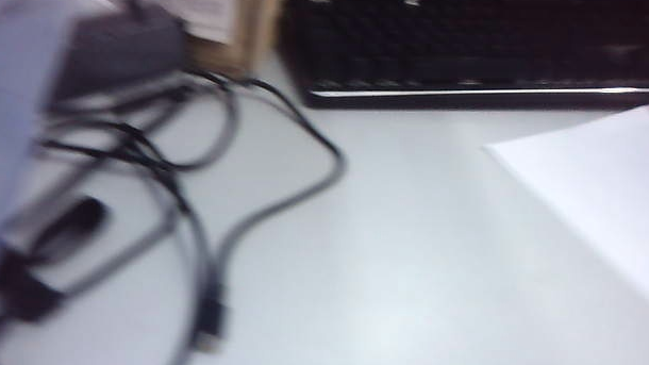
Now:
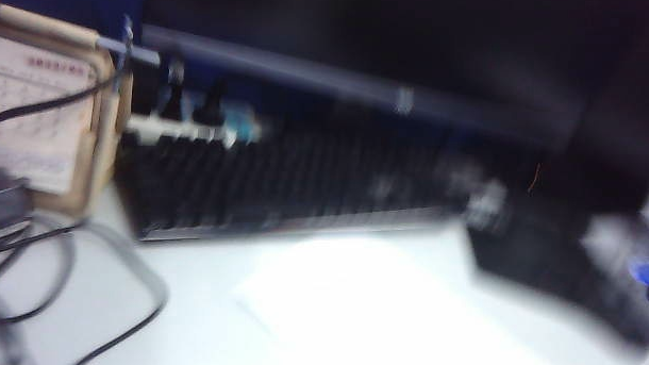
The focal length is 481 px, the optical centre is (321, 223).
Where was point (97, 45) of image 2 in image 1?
out of view
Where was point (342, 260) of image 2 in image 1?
[567, 137]
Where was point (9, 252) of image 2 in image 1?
[167, 107]
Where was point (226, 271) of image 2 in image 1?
[415, 141]
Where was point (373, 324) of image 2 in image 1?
[628, 213]
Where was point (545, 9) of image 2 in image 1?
out of view
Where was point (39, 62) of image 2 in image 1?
out of view
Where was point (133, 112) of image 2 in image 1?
out of view
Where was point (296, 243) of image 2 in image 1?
[501, 116]
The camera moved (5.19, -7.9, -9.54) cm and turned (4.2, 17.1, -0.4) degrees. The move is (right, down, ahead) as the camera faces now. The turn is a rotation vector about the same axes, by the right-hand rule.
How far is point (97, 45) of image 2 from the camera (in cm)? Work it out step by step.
Match in image 1: out of view, so can't triangulate
Estimated depth ≈ 37.8 cm
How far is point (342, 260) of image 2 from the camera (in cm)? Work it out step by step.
Match in image 1: (567, 137)
Lens distortion: small
Corrected for the turn = (567, 137) rotated by (-4.2, -17.1, 0.4) degrees = (405, 181)
Disparity in y = 181 − 260 = -79 px
Pixels from centre = 181 − 223 = -42 px
Depth = (focal length × move down − pixels from centre × move ahead) ÷ disparity = (481 × (-7.9) − (-42) × (-9.54)) ÷ (-79) = (-3799.9 − 400.68) ÷ (-79) = -4200.58 ÷ (-79) = 53.2 cm
